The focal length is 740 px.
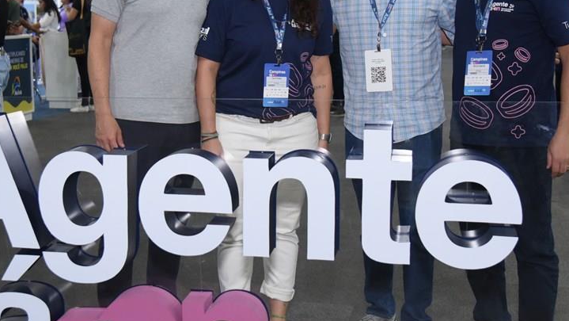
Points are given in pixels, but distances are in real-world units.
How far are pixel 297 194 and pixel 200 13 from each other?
62 cm

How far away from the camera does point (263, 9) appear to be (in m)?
2.04

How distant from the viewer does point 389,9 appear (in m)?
2.17

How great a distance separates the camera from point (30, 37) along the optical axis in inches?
267

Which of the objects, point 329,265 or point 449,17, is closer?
point 329,265

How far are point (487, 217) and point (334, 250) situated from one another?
35 centimetres

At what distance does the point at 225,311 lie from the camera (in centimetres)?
177

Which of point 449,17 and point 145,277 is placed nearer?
point 145,277

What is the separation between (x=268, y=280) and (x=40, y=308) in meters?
0.59

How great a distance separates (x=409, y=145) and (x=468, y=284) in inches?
14.5

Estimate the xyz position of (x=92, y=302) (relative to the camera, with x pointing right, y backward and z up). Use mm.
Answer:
(-497, -1912, -368)

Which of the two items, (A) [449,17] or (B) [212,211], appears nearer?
(B) [212,211]

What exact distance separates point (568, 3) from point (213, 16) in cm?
95

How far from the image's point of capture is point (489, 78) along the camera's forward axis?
2057mm

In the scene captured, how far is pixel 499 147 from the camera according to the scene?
179 cm

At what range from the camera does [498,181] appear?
1726mm

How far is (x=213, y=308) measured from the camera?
1775mm

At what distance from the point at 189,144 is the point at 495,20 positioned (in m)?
0.92

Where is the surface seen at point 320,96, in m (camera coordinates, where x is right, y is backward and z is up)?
(0.10, -2.15, 0.19)

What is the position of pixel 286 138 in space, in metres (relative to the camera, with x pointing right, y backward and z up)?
(0.01, -2.01, 0.06)

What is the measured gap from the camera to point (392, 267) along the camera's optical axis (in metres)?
1.89
